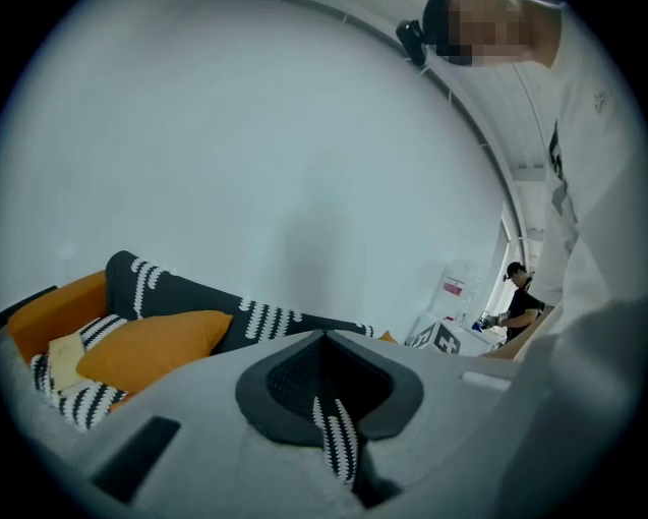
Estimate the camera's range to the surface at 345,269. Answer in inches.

31.8

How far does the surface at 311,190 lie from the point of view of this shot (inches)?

26.8

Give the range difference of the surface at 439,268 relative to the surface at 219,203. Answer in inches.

18.1

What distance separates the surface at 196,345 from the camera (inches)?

11.9

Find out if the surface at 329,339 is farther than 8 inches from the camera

Nope

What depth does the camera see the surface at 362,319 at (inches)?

35.8

